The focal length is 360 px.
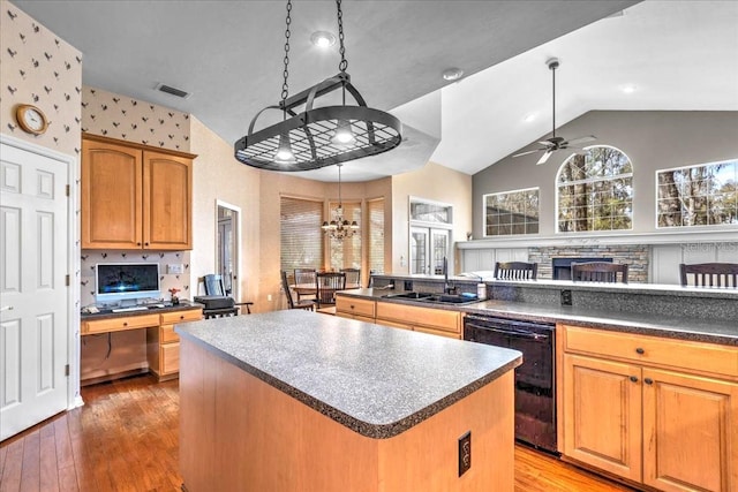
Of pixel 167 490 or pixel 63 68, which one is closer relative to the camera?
pixel 167 490

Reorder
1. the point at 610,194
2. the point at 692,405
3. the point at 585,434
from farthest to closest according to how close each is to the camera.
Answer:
the point at 610,194, the point at 585,434, the point at 692,405

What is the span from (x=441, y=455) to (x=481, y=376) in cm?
27

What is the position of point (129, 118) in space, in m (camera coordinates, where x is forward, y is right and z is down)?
(3.68, -2.45, -1.31)

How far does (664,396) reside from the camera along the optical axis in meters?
1.75

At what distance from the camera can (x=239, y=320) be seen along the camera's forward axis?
2.02m

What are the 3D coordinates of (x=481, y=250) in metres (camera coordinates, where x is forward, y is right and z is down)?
(8.47, 2.65, 0.11)

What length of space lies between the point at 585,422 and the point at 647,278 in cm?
585

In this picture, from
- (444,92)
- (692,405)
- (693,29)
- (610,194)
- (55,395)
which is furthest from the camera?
(610,194)

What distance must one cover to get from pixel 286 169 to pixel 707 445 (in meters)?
2.39

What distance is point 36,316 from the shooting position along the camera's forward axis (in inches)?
104

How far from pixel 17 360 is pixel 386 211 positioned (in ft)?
18.0

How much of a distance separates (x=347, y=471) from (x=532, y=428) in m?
1.83

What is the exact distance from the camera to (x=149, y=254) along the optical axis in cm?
383

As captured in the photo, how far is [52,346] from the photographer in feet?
9.10

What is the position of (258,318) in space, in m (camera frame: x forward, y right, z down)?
(2.10, -0.64, 0.42)

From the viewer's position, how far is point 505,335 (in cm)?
234

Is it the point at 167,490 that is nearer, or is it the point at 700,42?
the point at 167,490

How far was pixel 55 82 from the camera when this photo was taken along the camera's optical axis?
277cm

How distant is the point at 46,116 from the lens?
270 cm

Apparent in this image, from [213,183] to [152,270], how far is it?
1503mm

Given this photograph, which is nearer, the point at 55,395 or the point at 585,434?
the point at 585,434

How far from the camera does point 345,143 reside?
154 cm
